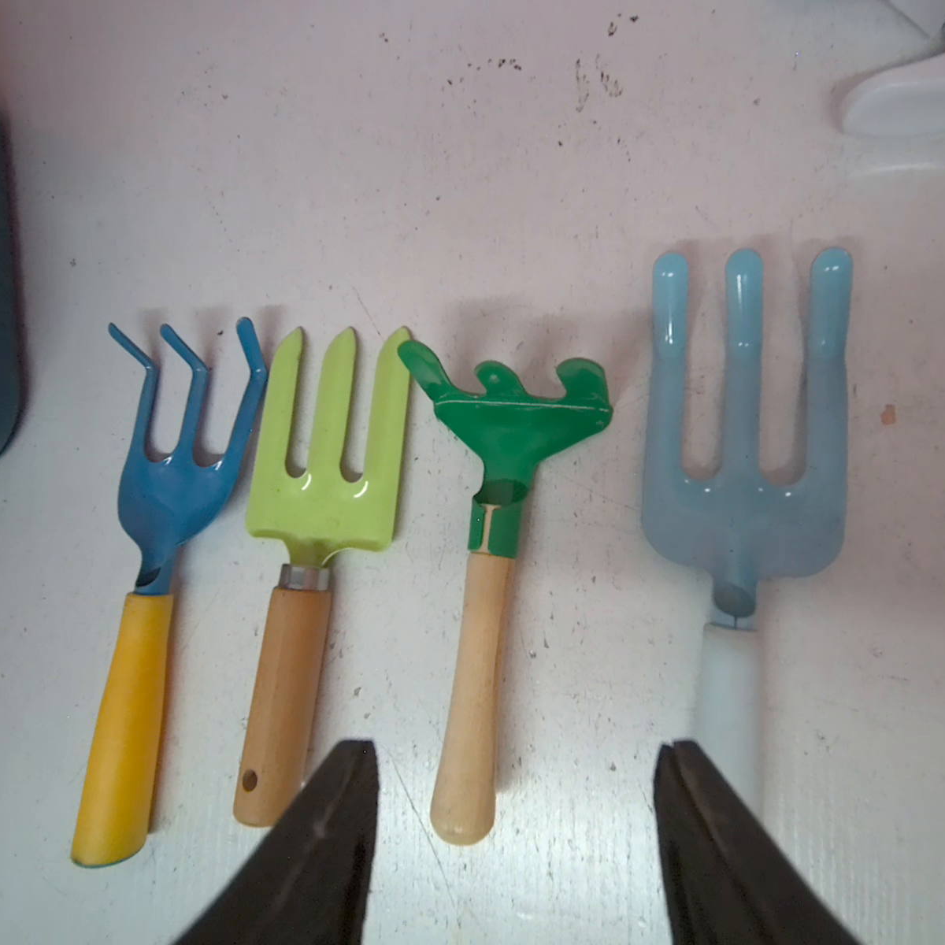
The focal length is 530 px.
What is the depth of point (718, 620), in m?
0.174
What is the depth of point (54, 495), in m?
0.268
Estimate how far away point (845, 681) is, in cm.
17.3
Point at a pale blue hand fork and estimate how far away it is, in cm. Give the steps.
Location: (738, 526)
Opposite edges: (643, 525), (842, 530)
Span in pixels = sqrt((842 - 643)^2 + (530 - 525)^2) = 199 px
Real span: about 6.3 cm
Distance = focal length * real span / span in pixels = 530 * 6.3 / 199 = 16.8 cm
